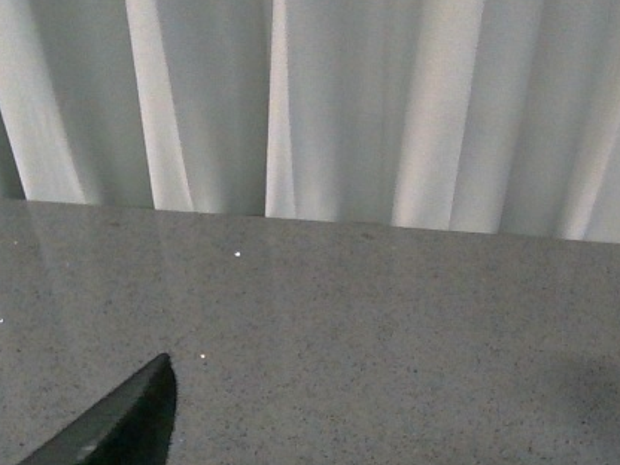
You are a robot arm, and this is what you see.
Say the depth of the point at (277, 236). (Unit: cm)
It's about 66.5 centimetres away.

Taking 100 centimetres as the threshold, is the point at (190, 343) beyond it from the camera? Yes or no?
No

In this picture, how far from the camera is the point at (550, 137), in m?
It's about 0.613 metres away.

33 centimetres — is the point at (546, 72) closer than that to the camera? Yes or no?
No

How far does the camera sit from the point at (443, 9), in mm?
The point at (443, 9) sits about 536 millimetres away.

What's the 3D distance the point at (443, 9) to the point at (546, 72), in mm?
Somewhere around 125 millimetres.

